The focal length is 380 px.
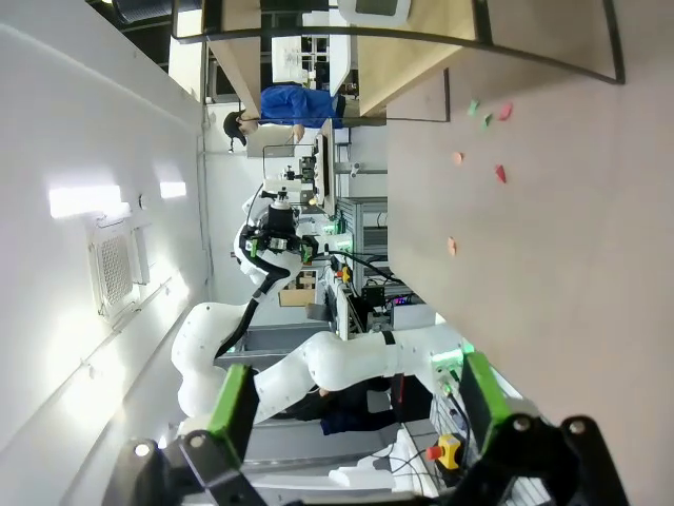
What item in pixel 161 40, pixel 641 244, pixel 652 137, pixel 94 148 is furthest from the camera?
pixel 161 40

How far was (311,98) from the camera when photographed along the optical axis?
2208 mm

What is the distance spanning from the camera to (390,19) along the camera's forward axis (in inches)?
13.51

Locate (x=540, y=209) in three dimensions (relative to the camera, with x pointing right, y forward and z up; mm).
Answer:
(238, 396, 61)

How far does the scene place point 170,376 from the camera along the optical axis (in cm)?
371.5

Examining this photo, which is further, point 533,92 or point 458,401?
point 458,401

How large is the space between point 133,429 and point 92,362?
2.816 ft

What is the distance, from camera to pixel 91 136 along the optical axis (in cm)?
230.3

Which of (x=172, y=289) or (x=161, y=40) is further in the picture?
(x=161, y=40)

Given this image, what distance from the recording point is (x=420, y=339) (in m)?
0.914

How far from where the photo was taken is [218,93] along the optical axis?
548.6 cm

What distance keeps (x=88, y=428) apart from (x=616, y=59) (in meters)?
2.907

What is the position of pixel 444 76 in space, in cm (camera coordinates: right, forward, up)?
(19.5, 61.3, 33.5)

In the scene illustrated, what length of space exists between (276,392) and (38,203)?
1.935 metres

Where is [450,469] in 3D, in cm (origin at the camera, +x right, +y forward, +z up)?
(30.2, 87.7, -55.7)

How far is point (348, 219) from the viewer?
2.478 m

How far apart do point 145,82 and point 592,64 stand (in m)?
3.996

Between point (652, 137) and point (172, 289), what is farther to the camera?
point (172, 289)

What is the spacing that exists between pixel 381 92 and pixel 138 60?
3639 millimetres

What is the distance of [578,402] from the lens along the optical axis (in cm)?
32.8

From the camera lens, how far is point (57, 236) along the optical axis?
193.2 cm

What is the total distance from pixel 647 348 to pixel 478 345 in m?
0.336

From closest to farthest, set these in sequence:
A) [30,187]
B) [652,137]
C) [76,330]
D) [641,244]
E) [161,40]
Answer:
[652,137], [641,244], [30,187], [76,330], [161,40]
